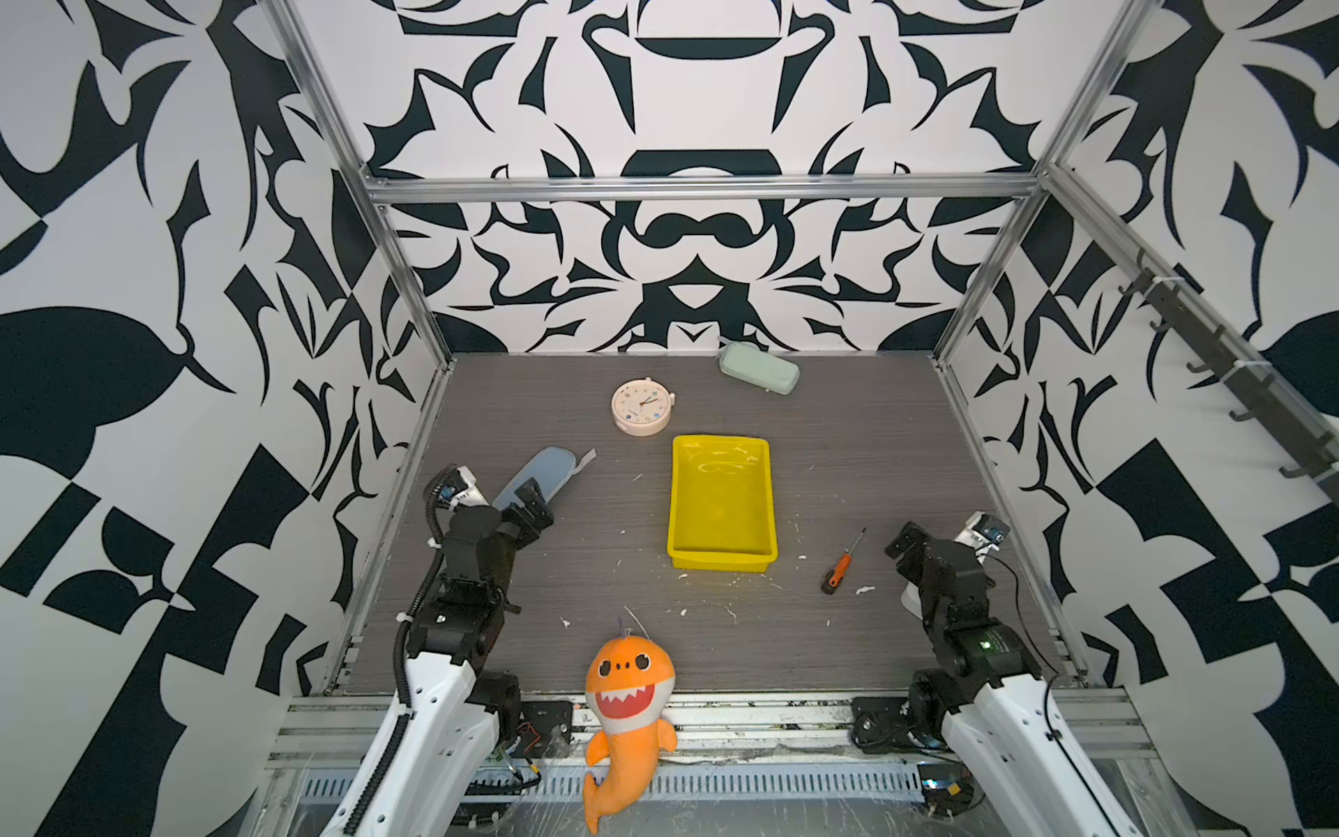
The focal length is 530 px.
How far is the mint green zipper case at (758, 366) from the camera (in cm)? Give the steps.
Physical size ≈ 19.4 cm
Opposite edges: (719, 350), (798, 383)
Size in the image = sqrt((798 - 719)^2 + (383 - 350)^2) = 86 px
Depth = focal length * physical size / size in the image = 530 * 19.4 / 86 = 119.6 cm
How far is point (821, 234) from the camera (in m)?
1.053
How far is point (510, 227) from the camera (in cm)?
103.0
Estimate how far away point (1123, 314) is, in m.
0.786
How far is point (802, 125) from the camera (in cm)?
89.0
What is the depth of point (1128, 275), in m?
0.748
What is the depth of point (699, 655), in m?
0.824
